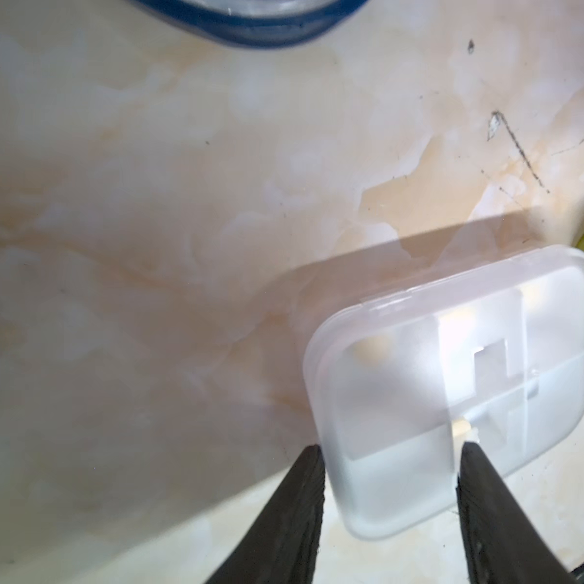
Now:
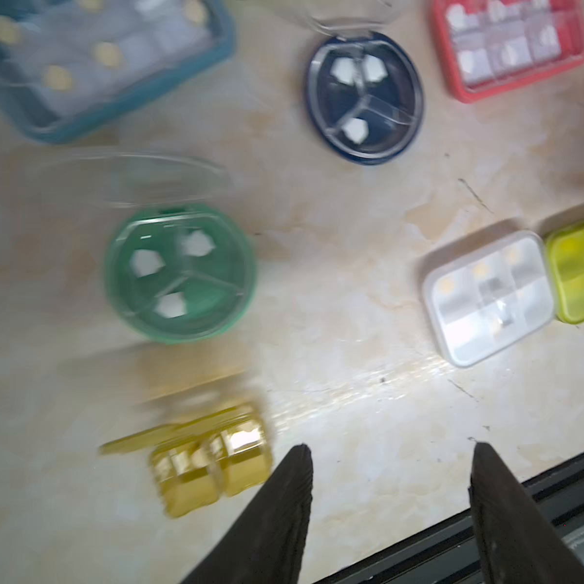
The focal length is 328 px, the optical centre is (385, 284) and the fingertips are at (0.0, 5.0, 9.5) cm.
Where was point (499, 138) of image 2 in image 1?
[583, 16]
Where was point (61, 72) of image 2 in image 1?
out of view
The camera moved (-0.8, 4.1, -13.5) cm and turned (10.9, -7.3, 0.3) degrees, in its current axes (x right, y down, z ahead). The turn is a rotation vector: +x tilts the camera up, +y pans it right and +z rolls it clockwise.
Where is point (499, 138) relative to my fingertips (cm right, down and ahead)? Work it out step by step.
In image 1: (583, 16)
Lens distortion: small
Without the rotation = (583, 16) rotated by (-10.9, 7.3, -0.3) degrees = (613, 89)
Disparity in x = 613 - 499 = 114 px
Pixels from centre = 613 - 385 = 228 px
Depth = (focal length * move right - pixels from centre * move ahead) / disparity = (328 * (-0.8) - 228 * (-13.5)) / 114 = (-262.4 - (-3078)) / 114 = 2815.6 / 114 = 24.7 cm
Right of the camera ~ 8.6 cm
Down from the camera ~ -10.3 cm
From the fingertips = (right, down, depth) - fingertips = (8.6, -10.3, 24.7) - (0.0, 5.0, 9.5) = (8.6, -15.3, 15.2) cm
Between the fingers? no
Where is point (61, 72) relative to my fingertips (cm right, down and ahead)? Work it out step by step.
In image 1: out of view, so can't triangulate
Depth ~ 16.2 cm
Right of the camera ~ -16.1 cm
Down from the camera ~ -9.9 cm
From the fingertips = (right, down, depth) - fingertips = (-16.1, -9.9, 16.2) - (0.0, 5.0, 9.5) = (-16.1, -14.9, 6.7) cm
Between the fingers? no
